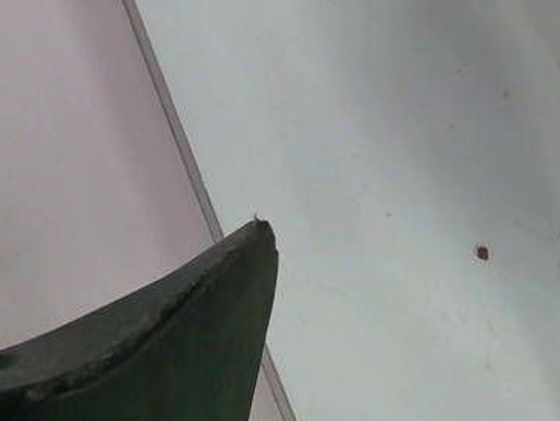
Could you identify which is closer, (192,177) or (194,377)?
(194,377)

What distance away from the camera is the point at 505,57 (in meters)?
0.415

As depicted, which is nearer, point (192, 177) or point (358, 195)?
point (358, 195)

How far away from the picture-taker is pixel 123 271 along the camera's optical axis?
21.25 inches

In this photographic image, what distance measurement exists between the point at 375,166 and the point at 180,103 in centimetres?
18.1

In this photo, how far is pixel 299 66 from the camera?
1.640 ft

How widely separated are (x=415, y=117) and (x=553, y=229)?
12.4 centimetres

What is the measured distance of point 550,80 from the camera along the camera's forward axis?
40.2 cm

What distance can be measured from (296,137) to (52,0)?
23.1cm

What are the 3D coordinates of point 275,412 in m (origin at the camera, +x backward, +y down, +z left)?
(-0.560, 0.162, 0.000)

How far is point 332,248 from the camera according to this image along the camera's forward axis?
1.674 feet

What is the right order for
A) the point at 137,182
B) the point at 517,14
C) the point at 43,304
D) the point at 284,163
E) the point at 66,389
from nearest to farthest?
the point at 66,389 < the point at 517,14 < the point at 43,304 < the point at 284,163 < the point at 137,182

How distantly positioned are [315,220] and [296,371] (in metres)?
0.125

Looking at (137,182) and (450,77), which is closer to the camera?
(450,77)

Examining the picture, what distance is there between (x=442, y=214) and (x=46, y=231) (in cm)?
27.4

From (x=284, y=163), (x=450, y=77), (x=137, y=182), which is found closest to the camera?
(x=450, y=77)

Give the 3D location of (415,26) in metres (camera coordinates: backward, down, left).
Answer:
(-0.446, -0.128, -0.094)

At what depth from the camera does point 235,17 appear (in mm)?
523

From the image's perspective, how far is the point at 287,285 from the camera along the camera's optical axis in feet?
1.763

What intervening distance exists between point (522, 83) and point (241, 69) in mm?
223

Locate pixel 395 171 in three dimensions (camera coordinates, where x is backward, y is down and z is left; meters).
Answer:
(-0.472, -0.028, -0.084)

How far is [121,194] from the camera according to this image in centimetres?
56.1

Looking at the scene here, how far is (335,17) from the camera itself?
0.478 meters
